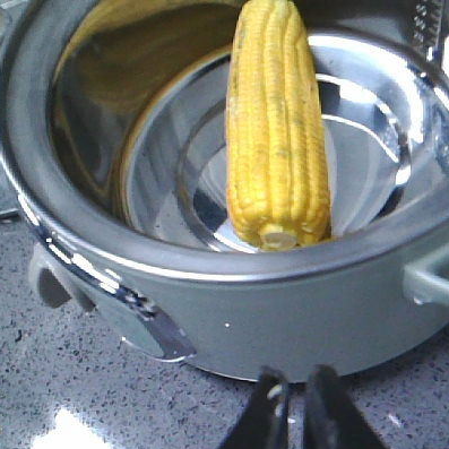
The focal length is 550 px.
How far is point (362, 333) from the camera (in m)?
0.23
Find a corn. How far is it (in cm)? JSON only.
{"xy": [279, 200], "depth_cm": 24.4}
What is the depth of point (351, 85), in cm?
33.7
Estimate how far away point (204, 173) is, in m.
0.33
